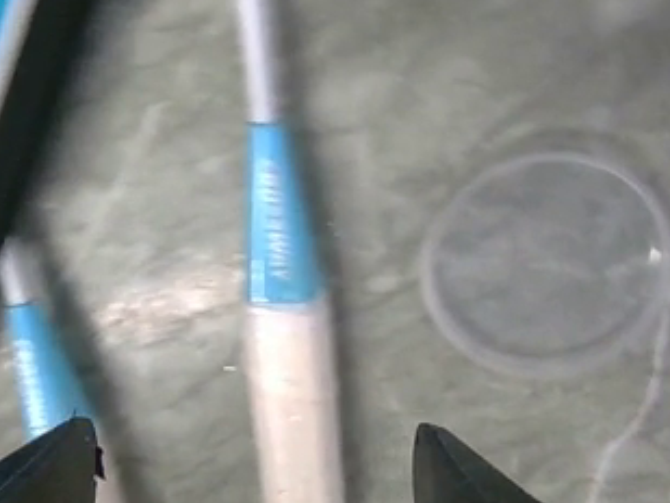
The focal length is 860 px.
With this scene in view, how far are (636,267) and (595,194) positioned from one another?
0.99 inches

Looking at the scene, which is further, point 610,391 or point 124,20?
point 610,391

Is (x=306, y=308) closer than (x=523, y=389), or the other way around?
(x=306, y=308)

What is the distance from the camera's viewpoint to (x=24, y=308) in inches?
9.80

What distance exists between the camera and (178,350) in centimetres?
26.7

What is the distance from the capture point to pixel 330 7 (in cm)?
22.7

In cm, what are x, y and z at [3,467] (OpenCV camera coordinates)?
(-4.6, 3.0, 11.3)

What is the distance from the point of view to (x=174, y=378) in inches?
10.67

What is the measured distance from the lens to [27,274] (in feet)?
0.831

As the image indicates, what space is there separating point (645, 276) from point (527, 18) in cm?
7.9

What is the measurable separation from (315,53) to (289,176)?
34mm

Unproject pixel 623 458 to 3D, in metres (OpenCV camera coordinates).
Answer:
(0.090, 0.065, 0.266)

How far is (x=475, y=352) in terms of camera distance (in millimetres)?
258

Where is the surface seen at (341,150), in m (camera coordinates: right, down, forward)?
(0.001, -0.027, 0.240)

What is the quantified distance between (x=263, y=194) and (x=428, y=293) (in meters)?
0.060

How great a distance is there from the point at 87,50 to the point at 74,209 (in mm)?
47

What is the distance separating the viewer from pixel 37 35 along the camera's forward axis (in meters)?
0.203

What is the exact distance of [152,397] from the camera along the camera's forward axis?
0.900 ft

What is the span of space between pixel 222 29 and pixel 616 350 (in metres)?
0.144

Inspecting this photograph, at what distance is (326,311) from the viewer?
23.9 cm

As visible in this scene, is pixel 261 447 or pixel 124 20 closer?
pixel 124 20
